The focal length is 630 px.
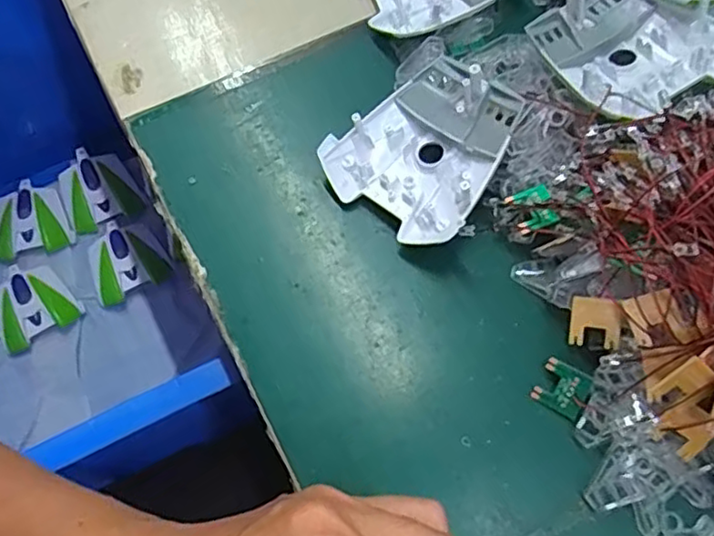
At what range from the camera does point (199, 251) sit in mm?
393

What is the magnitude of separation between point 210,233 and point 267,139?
7.3cm

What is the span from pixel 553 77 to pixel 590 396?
197mm

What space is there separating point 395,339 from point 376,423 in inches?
1.90

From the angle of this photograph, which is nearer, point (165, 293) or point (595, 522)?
point (595, 522)

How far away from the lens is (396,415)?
0.35 meters

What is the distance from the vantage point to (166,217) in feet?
1.30

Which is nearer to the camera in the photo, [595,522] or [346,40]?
[595,522]

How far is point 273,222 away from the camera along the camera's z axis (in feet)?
1.29

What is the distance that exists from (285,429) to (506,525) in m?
0.12

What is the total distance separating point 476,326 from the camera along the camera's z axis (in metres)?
0.36

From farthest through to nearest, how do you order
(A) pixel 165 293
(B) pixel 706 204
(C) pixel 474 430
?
(A) pixel 165 293 → (C) pixel 474 430 → (B) pixel 706 204

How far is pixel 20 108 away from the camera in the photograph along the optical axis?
77.5 centimetres

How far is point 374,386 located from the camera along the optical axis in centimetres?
35.3

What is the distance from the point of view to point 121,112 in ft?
1.40

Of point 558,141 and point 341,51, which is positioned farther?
point 341,51

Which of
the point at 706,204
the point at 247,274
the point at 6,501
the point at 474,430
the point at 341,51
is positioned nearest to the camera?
the point at 6,501

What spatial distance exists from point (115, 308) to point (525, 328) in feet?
1.87

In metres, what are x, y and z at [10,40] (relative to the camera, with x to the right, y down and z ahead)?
(-0.374, -0.245, 0.685)

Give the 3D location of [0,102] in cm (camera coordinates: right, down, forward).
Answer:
(-42.5, -19.7, 75.5)

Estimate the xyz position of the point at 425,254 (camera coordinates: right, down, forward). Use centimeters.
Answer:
(4.2, -0.8, 38.3)

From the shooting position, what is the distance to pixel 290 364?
1.175ft

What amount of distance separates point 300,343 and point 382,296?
0.06m
